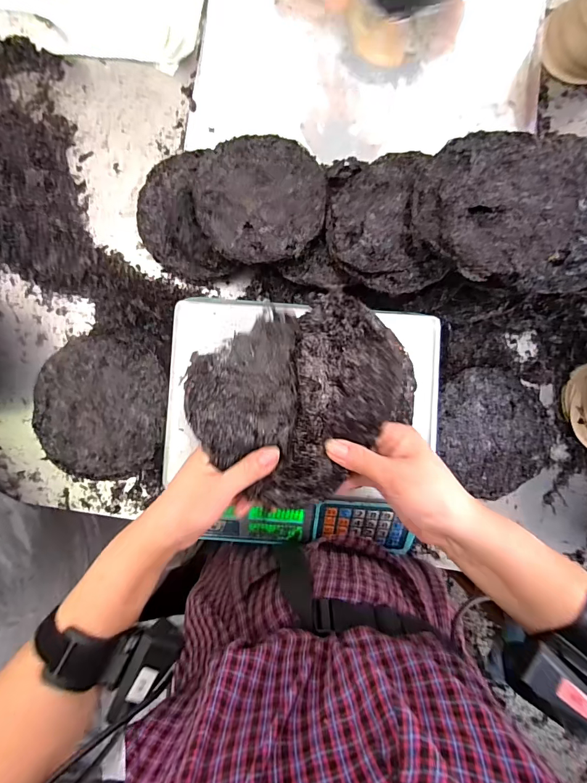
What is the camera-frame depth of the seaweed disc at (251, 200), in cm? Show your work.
Edge pixels: (192, 198), (326, 198)
True size across the view ≈ 20.1 cm
Size in pixels = 326 - 192 = 134 px
Focal length ≈ 390 px
Distance from the camera = focal length × true size / size in pixels = 390 × 20.1 / 134 = 58.5 cm
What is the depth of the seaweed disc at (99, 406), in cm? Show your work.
Edge pixels: (99, 333), (99, 480)
True size across the view ≈ 21.6 cm
Size in pixels = 480 - 333 = 147 px
Distance from the camera = focal length × true size / size in pixels = 390 × 21.6 / 147 = 57.3 cm
